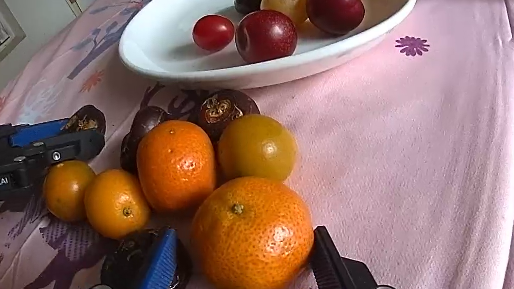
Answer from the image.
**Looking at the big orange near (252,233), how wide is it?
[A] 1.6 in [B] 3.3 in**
A

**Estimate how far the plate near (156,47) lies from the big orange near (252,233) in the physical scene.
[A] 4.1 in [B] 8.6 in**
B

